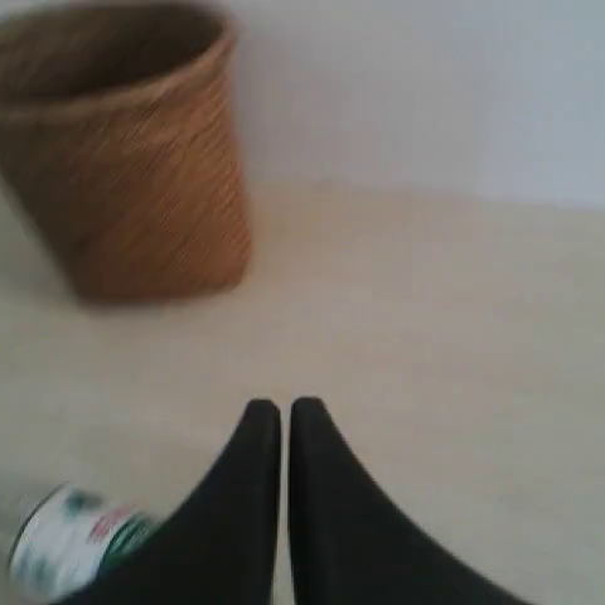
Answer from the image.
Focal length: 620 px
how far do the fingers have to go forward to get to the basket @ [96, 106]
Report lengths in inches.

Roughly 13.3 in.

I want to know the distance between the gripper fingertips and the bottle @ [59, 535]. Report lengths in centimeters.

Roughly 28.2 cm.

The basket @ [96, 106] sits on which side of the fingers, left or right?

Left.

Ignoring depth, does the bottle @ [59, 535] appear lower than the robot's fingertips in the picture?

Yes.

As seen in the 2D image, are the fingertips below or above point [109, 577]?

Above.

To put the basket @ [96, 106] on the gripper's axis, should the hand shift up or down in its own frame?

Up.

